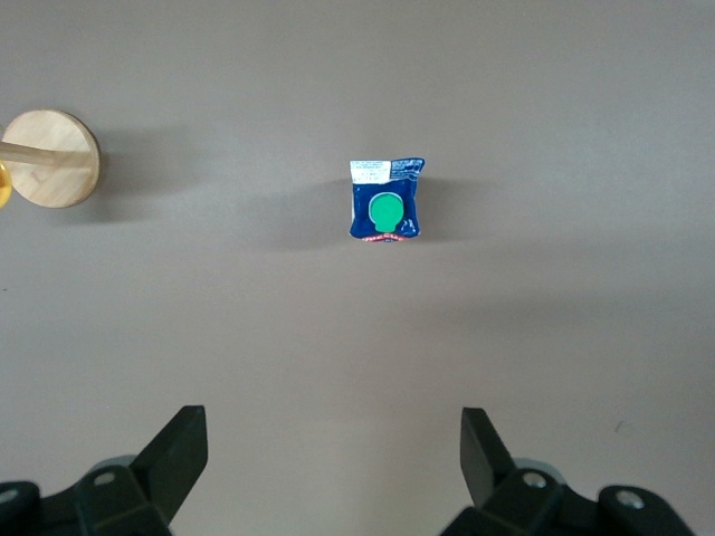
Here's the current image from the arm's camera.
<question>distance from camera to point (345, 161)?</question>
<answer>~57.9 cm</answer>
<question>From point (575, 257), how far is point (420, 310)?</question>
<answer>~22.4 cm</answer>
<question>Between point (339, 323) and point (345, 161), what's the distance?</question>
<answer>~22.2 cm</answer>
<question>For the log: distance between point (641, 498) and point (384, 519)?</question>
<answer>~64.3 cm</answer>
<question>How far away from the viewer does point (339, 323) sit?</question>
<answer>~60.9 cm</answer>
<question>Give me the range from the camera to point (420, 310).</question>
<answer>~60.4 cm</answer>
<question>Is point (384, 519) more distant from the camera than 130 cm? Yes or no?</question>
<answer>no</answer>
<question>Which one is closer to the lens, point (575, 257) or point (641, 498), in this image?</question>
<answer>point (641, 498)</answer>
